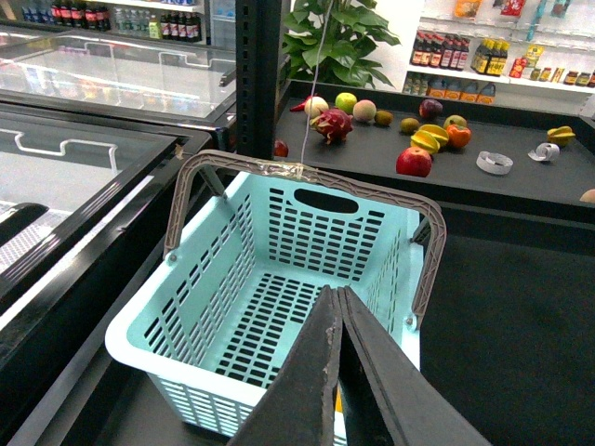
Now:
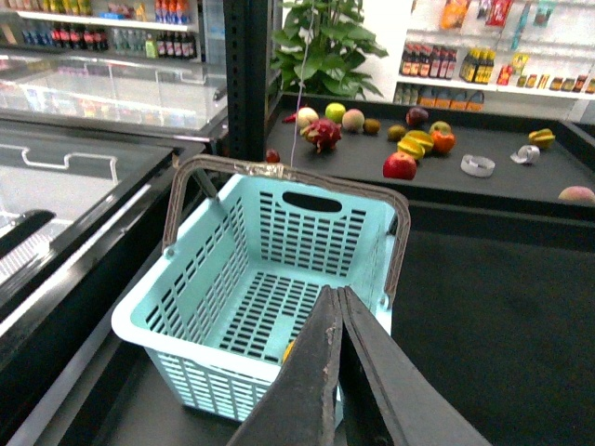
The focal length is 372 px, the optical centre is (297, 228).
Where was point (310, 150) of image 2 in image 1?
[319, 142]
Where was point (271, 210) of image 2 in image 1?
[282, 208]
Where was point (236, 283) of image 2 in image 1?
[242, 286]
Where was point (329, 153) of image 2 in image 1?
[339, 145]
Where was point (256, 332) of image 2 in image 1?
[262, 340]
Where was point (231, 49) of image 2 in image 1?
[243, 32]
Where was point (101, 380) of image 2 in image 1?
[95, 394]
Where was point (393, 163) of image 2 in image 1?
[408, 158]
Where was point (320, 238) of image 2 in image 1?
[333, 239]
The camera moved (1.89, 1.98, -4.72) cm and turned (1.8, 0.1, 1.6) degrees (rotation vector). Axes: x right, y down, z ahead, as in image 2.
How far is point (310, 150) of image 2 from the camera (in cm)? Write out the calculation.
In image 1: (319, 142)
Lens distortion: small
With the camera's turn undone = (319, 142) rotated by (-1.8, -0.1, -1.6) degrees = (316, 154)
Parallax in x = 316 − 310 = 6 px, too small to triangulate
Estimated depth ≈ 125.2 cm
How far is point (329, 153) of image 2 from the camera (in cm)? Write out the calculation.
In image 1: (339, 145)
Lens distortion: small
With the camera's turn undone = (339, 145) rotated by (-1.8, -0.1, -1.6) degrees = (336, 156)
Parallax in x = 336 − 329 = 7 px, too small to triangulate
Estimated depth ≈ 125.1 cm
